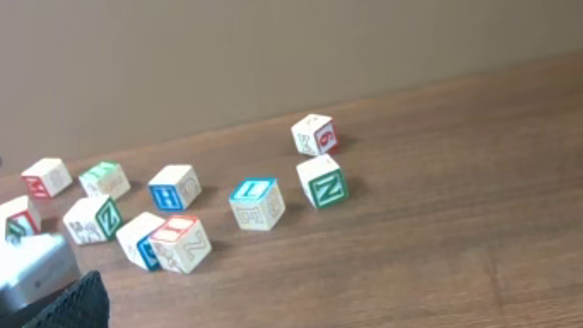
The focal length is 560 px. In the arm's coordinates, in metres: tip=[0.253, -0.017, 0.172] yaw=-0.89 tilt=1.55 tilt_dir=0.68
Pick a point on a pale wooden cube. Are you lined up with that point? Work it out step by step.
Pale wooden cube: at (182, 243)
Spot straight below the gripper: below the image
Offset right in the image ≈ -0.183 m
Offset up in the image ≈ 0.256 m
Image right, in the arm's axes = (cos(yaw), sin(yaw)) = (cos(-0.89), sin(-0.89)) = (0.629, -0.777)
Image up, in the arm's axes = (-sin(yaw), cos(yaw)) = (0.777, 0.629)
Move = offset right * image right + offset up * image up = -0.183 * (0.629, -0.777) + 0.256 * (0.777, 0.629) = (0.084, 0.303) m
Goal = tip + move = (0.253, -0.017) + (0.084, 0.303) = (0.337, 0.286) m
Distance to move = sqrt(0.084^2 + 0.303^2) = 0.314 m
Lined up (within 0.02 m)? 0.314 >= 0.02, so no
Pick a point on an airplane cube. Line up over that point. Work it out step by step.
Airplane cube: at (173, 185)
Spot straight below the gripper: below the image
Offset right in the image ≈ -0.218 m
Offset up in the image ≈ 0.338 m
Image right, in the arm's axes = (cos(yaw), sin(yaw)) = (cos(-0.89), sin(-0.89)) = (0.629, -0.777)
Image up, in the arm's axes = (-sin(yaw), cos(yaw)) = (0.777, 0.629)
Move = offset right * image right + offset up * image up = -0.218 * (0.629, -0.777) + 0.338 * (0.777, 0.629) = (0.126, 0.382) m
Goal = tip + move = (0.253, -0.017) + (0.126, 0.382) = (0.379, 0.365) m
Distance to move = sqrt(0.126^2 + 0.382^2) = 0.402 m
Already lined up (within 0.02 m)? 0.402 >= 0.02, so no
